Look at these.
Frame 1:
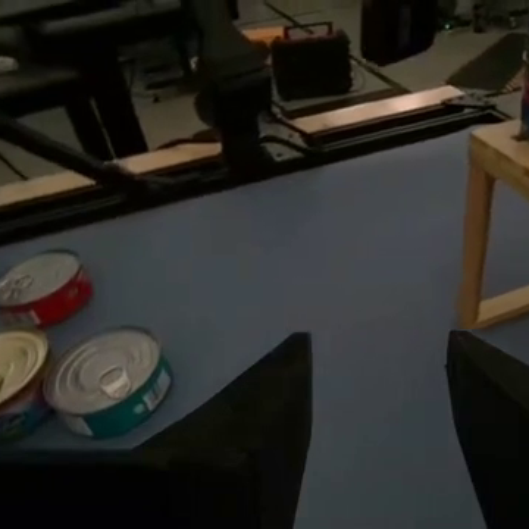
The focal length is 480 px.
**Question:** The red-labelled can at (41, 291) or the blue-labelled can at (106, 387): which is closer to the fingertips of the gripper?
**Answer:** blue-labelled can

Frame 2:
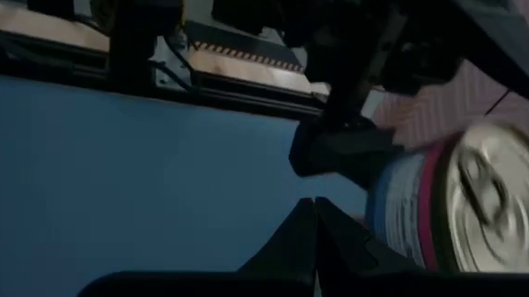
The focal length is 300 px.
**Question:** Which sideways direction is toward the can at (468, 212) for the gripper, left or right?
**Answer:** right

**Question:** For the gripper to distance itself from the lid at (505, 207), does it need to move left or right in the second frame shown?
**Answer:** left

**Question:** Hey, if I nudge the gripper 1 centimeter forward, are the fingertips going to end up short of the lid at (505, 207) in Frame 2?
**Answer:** yes

